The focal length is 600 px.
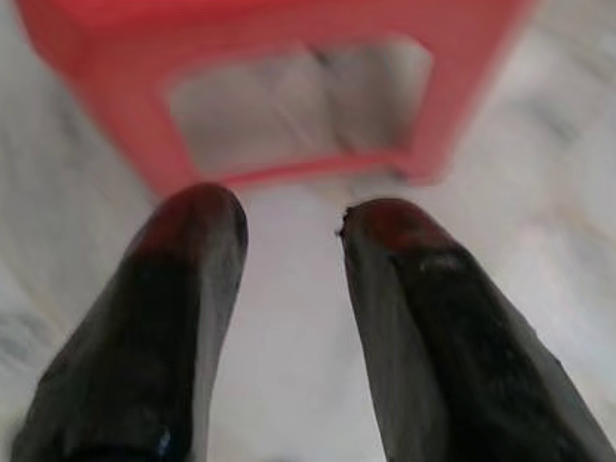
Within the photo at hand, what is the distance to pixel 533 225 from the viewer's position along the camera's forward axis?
2.266 feet

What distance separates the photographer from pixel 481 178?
27.25 inches

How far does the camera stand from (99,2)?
24.7 cm

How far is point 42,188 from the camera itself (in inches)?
26.96

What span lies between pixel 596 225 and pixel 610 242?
0.023 metres

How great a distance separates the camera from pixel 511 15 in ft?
0.916

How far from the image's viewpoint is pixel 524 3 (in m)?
0.280

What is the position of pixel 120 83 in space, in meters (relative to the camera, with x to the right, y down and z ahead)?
(-0.093, -0.072, 0.284)

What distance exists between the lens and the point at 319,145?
695mm

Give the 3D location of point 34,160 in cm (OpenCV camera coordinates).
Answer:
(-32.9, -8.3, 69.1)

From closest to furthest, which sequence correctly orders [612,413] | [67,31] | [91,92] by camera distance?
[67,31] < [91,92] < [612,413]

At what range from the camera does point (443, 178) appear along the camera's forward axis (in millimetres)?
687

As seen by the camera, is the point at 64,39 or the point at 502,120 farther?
the point at 502,120

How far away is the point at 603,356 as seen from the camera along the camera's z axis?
0.685 metres

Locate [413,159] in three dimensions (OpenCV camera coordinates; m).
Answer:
(0.098, -0.067, 0.562)

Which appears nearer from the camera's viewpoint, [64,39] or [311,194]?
[64,39]

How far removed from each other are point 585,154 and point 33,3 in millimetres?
626

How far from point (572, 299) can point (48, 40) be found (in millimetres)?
614

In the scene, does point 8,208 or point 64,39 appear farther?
point 8,208

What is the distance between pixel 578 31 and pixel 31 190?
676mm

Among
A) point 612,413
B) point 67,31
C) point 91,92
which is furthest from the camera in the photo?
point 612,413

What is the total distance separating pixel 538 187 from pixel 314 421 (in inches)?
14.25

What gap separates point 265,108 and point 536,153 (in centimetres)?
31.6
